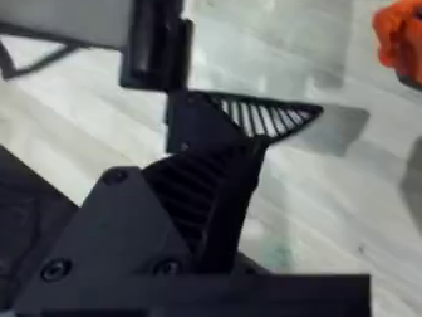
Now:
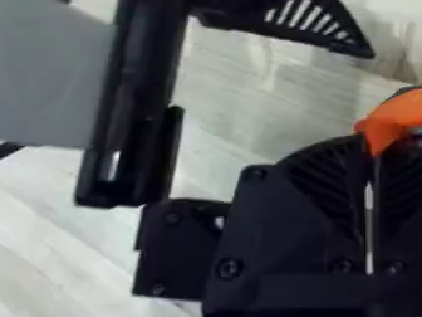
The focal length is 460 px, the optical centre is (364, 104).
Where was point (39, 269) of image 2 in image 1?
[122, 154]
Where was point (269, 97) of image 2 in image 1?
[302, 4]
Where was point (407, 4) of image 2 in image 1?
out of view
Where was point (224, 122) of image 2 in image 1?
[264, 27]
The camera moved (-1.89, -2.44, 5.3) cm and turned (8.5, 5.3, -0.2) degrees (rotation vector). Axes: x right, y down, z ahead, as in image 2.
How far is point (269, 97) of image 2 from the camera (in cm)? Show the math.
Match in image 1: (302, 4)
Lens distortion: small
Without the rotation = (302, 4) rotated by (-8.5, -5.3, 0.2) degrees = (260, 72)
Shift in y = 72 - 97 = -25 px
Pixels from centre = 72 - 104 = -32 px
Depth = (focal length × move down - pixels from centre × move ahead) / shift = (460 × (-2.44) - (-32) × 5.3) / (-25) = (-1122.4 - (-169.6)) / (-25) = -952.8 / (-25) = 38.1 cm
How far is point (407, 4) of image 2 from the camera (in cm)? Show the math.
Match in image 1: out of view, so can't triangulate
Depth by eye ≈ 35.2 cm
